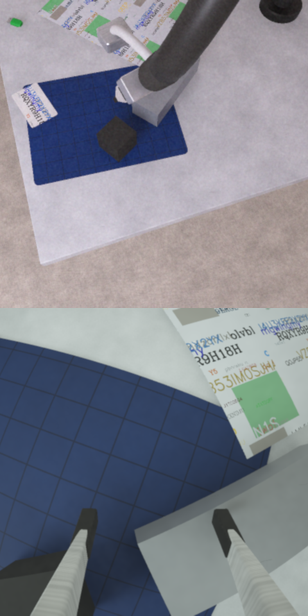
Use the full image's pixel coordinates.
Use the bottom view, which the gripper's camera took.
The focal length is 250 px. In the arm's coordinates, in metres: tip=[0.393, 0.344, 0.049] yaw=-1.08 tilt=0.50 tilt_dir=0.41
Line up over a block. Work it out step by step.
Block: at (263, 517)
Where the gripper would land: (147, 508)
Error right in the picture: about 0.064 m
Error up in the picture: about -0.003 m
Picture right, in the arm's axes = (cos(yaw), sin(yaw)) = (cos(-1.08), sin(-1.08)) = (0.471, -0.882)
Picture up, in the arm's axes = (-sin(yaw), cos(yaw)) = (0.882, 0.471)
Move = error right * picture right + error up * picture up = 0.064 * (0.471, -0.882) + (-0.003) * (0.882, 0.471) = (0.027, -0.058) m
New position = tip + move = (0.393, 0.344) + (0.027, -0.058) = (0.420, 0.286) m
Length of the move = sqrt(0.027^2 + (-0.058)^2) = 0.064 m
Lined up before moving (within 0.02 m)? 0.064 >= 0.02, so no
